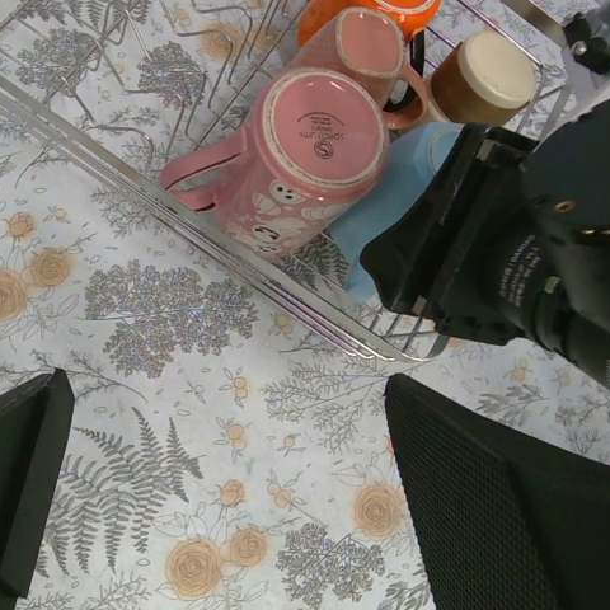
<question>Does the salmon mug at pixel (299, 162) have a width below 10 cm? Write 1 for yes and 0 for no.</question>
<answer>1</answer>
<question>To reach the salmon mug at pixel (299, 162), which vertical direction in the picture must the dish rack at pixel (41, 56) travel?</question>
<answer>down</answer>
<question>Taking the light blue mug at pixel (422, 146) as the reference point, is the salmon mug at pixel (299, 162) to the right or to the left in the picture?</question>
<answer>left</answer>
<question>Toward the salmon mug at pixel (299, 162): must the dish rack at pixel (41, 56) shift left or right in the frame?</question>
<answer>right</answer>
